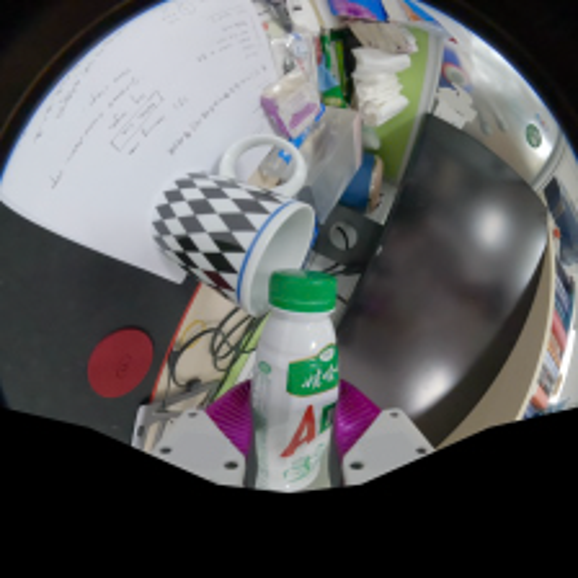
Operator: The mug at <238, 238> vs the point at <468, 197>: is the first one farther from the camera?
A: No
B: Yes
Robot: A
Operator: What is the distance between the camera and the small white plastic bottle at <300, 388>?
A: 3.7 centimeters
B: 9.6 centimeters
C: 5.9 centimeters
Robot: B
Operator: Any idea how far the point at <370, 365> is from the point at <135, 259>?
A: 54.2 centimeters
B: 20.7 centimeters
C: 33.5 centimeters
Robot: C
Operator: Tell me how far into the scene the point at <290, 169> sits, measured from the camera.
A: 8.7 centimeters
B: 23.4 centimeters
C: 14.3 centimeters
Robot: B
Operator: From the camera, how far is the point at <344, 125>?
A: 58.7 centimeters
B: 37.2 centimeters
C: 23.6 centimeters
Robot: C
Operator: What's the camera's distance to the point at <135, 259>?
A: 7.7 centimeters
B: 4.4 centimeters
C: 13.5 centimeters
D: 2.5 centimeters
Robot: C
Operator: Between the point at <285, 450> and the point at <370, 365>, what's closest to the camera?
A: the point at <285, 450>
B: the point at <370, 365>
Robot: A
